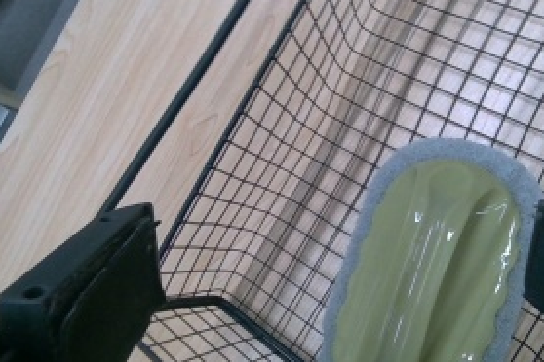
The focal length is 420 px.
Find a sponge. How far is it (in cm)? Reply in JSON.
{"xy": [426, 296], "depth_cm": 16.2}
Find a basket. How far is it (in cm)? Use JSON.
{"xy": [537, 61], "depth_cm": 20.5}
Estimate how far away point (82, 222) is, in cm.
31.0
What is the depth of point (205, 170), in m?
0.17
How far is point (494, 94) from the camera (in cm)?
21.0
